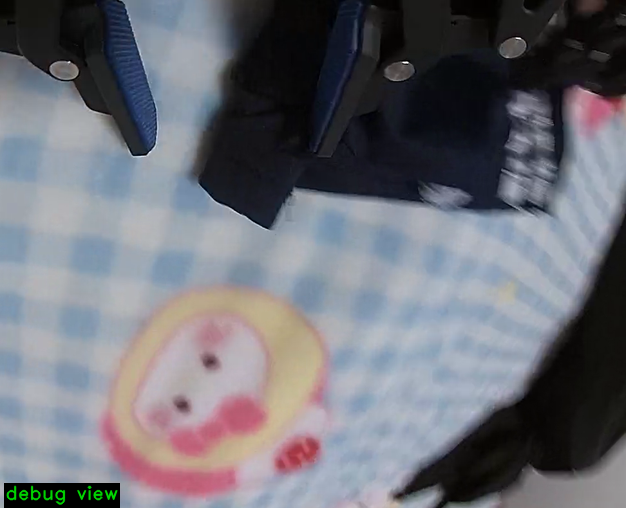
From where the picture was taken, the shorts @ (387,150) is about six inches away.
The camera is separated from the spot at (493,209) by seven inches.
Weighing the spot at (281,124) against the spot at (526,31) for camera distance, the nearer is the spot at (526,31).
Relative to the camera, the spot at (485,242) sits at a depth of eight inches.
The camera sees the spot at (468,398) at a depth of fourteen inches.
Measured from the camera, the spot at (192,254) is five inches away.
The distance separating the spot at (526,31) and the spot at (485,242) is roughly six inches.
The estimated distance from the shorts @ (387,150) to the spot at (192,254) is three inches.
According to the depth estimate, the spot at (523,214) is nine inches from the camera.
